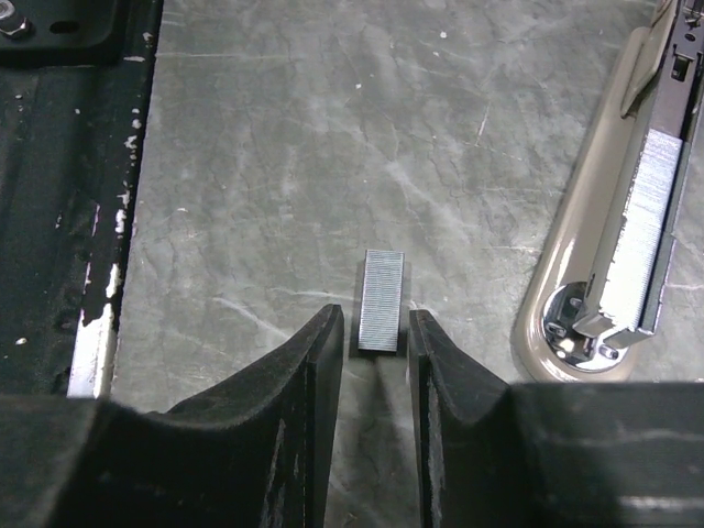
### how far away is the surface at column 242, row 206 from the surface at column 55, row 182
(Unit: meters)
0.067 meters

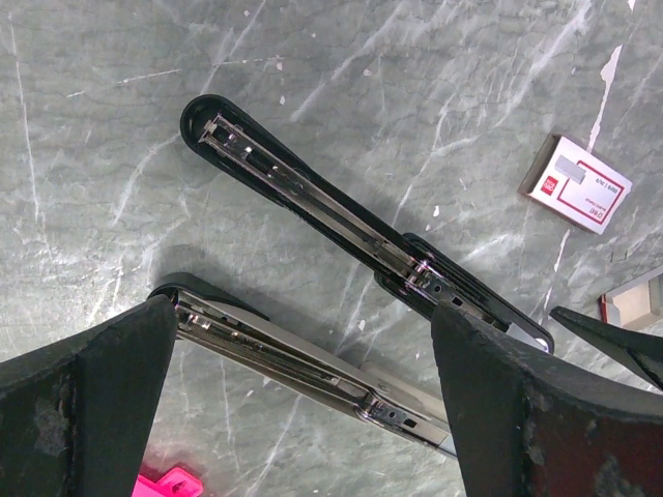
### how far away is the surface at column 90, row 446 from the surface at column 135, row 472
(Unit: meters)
0.029 meters

